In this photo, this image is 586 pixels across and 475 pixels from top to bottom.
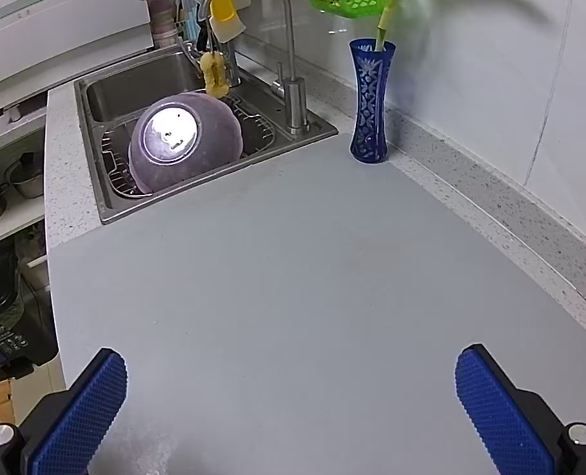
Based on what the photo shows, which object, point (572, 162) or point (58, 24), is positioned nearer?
point (572, 162)

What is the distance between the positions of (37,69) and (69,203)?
696 mm

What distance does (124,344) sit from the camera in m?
0.375

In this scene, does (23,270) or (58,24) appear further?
(23,270)

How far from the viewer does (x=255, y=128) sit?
2.240ft

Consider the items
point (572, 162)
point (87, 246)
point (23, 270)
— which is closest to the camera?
point (572, 162)

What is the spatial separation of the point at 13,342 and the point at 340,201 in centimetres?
127.1

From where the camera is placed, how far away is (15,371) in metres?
1.186

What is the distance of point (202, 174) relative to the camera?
569mm

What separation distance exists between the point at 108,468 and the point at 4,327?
1123 mm

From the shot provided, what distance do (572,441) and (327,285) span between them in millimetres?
357

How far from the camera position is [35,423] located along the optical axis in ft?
0.230

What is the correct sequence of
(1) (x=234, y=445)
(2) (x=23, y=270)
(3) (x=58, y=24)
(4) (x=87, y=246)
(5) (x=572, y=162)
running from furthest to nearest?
1. (2) (x=23, y=270)
2. (3) (x=58, y=24)
3. (4) (x=87, y=246)
4. (5) (x=572, y=162)
5. (1) (x=234, y=445)

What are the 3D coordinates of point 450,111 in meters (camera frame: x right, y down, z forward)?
(0.209, -0.168, 0.477)

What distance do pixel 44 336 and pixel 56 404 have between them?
144.7 cm

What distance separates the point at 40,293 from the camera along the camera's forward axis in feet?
4.463

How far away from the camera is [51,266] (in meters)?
0.459

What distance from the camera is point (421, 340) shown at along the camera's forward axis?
36.2 centimetres

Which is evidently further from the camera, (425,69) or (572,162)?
(425,69)

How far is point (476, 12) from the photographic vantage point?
14.41 inches

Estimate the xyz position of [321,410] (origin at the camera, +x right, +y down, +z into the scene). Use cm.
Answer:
(2.5, 15.0, 32.0)

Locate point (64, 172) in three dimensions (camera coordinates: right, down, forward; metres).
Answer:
(-0.411, -0.119, 0.624)

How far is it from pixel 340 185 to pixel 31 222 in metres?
1.210
